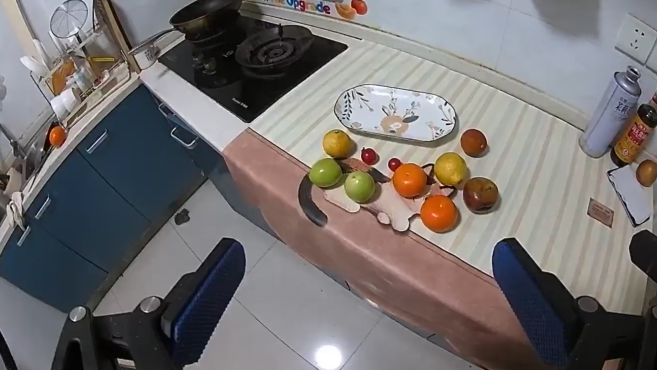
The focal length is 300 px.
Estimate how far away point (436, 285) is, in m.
0.460
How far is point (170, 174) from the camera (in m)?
1.306
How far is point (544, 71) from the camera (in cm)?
65.0
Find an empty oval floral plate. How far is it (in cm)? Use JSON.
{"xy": [394, 112], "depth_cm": 71.1}
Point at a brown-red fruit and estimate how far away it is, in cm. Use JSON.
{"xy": [473, 143], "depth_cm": 59.5}
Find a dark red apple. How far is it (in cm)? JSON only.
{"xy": [481, 194], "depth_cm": 50.5}
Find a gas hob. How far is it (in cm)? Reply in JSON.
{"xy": [251, 62], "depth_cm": 84.9}
